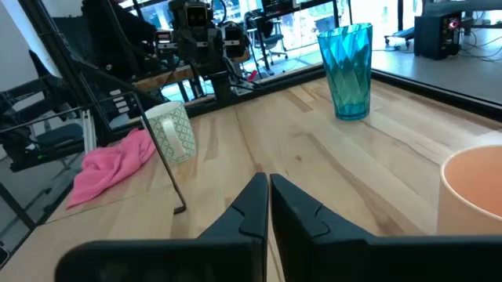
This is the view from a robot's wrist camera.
- forward reach from fingertips to the white handle at pixel 168,124: 32.8 cm
- the white handle at pixel 168,124 offset from gripper (L/R): 15.4 cm to the left
